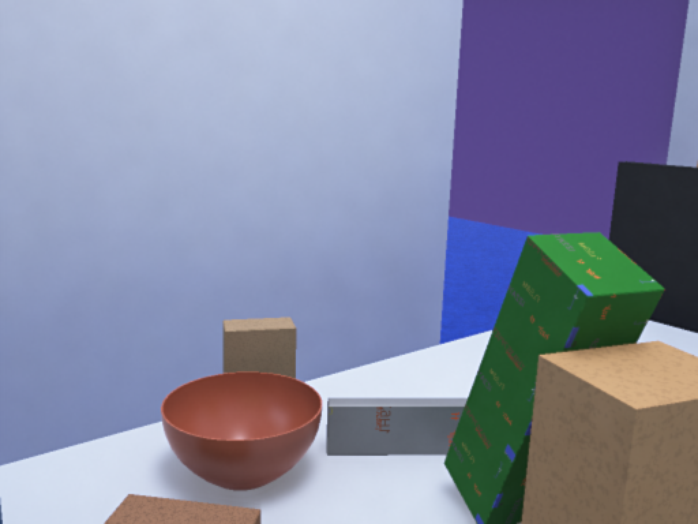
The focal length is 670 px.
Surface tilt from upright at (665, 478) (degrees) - 0 deg
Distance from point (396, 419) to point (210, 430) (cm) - 12.2 centimeters
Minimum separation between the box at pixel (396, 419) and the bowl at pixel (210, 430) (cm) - 0.9 centimeters
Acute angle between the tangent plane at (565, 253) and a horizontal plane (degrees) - 22 deg
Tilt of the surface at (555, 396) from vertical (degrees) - 0 deg
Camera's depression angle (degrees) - 13 deg
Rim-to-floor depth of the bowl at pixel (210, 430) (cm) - 4.6 centimeters
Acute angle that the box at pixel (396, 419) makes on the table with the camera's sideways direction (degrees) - 4 deg
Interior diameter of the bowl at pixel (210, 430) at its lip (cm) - 9.5 centimeters
